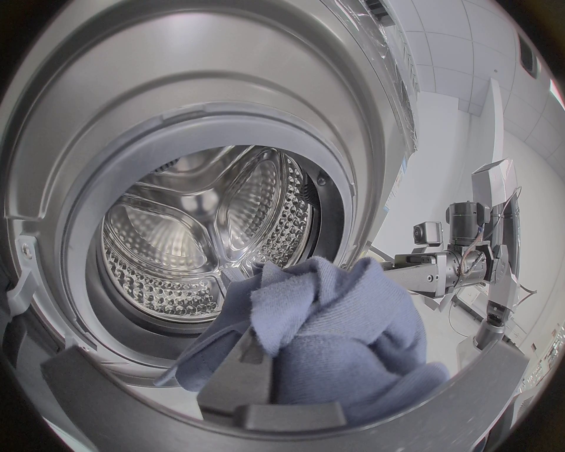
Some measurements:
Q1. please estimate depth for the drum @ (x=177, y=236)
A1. Around 347 millimetres

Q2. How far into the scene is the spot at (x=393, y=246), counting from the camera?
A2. Around 1985 millimetres

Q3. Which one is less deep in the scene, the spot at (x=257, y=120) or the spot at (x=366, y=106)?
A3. The spot at (x=257, y=120)

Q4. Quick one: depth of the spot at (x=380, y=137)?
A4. Around 146 millimetres

